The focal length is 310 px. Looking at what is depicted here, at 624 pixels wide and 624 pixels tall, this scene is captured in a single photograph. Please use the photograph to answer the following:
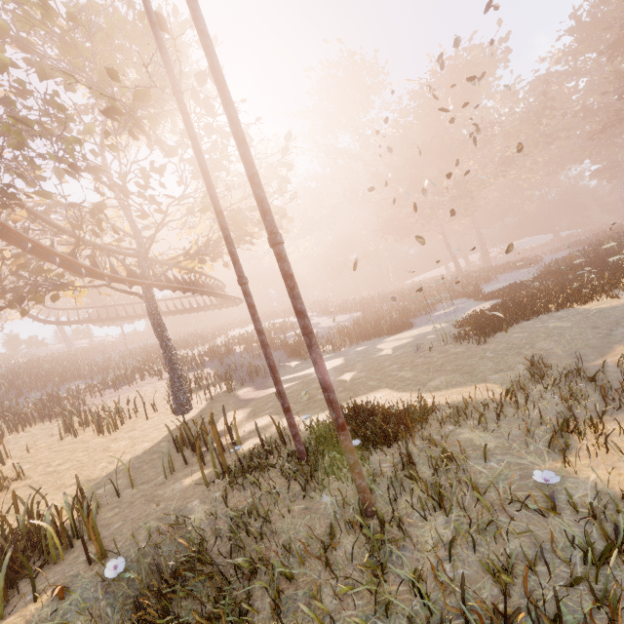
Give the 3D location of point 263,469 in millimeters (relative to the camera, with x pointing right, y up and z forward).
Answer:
(-894, -2918, 5781)

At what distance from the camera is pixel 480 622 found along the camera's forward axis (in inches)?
98.5

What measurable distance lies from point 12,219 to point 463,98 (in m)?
59.2

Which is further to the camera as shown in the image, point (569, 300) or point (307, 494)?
point (569, 300)

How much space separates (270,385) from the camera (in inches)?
634

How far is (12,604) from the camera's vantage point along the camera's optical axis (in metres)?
4.87

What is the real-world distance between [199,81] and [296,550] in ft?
40.7

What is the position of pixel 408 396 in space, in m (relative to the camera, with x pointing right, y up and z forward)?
(2.49, -2.18, 8.08)

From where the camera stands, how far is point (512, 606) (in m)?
2.53

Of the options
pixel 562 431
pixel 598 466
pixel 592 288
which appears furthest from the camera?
pixel 592 288

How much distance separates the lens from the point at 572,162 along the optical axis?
5716cm

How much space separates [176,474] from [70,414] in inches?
470

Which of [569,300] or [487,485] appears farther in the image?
[569,300]

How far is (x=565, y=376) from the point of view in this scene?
6492 mm

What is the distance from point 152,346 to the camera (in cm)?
3653

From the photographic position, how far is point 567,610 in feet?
7.88

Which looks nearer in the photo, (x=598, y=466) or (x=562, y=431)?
(x=598, y=466)

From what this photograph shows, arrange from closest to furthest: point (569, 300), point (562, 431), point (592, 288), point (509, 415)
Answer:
point (562, 431), point (509, 415), point (569, 300), point (592, 288)

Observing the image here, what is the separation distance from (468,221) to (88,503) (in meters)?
83.2

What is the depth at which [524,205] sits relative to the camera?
74250 mm

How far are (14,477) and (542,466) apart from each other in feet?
52.8

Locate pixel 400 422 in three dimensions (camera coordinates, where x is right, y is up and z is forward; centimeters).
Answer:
(173, -217, 611)

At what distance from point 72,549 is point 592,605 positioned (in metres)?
8.08
